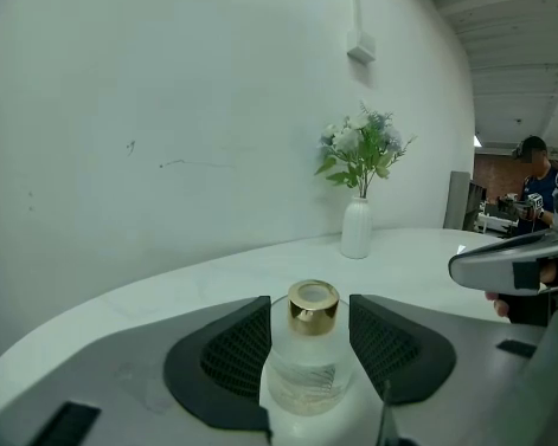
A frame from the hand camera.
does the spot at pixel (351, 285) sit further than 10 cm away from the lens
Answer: Yes
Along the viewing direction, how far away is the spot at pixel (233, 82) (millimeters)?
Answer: Around 291 mm
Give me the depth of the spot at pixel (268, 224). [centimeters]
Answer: Around 39.7 cm
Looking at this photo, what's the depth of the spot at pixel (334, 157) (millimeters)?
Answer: Around 356 mm
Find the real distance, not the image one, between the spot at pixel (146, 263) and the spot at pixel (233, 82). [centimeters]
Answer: Around 38.5 cm
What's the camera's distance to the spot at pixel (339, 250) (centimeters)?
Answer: Around 37.9 cm
